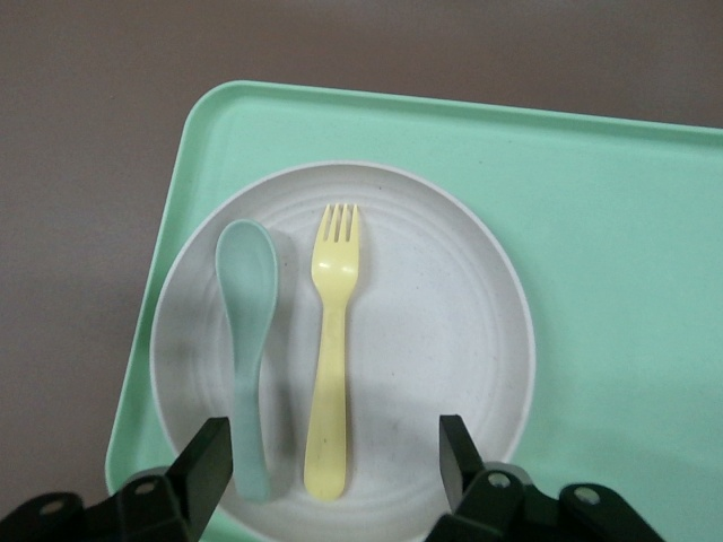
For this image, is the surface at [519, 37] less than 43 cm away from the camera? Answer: Yes.
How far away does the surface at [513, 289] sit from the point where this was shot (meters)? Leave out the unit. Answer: 0.212
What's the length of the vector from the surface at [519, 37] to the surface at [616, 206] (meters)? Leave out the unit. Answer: 0.111
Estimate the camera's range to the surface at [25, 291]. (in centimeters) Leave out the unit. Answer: 27.6
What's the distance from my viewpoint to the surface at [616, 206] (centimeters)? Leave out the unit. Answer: 22.6
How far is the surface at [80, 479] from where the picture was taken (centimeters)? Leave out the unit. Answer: 25.3
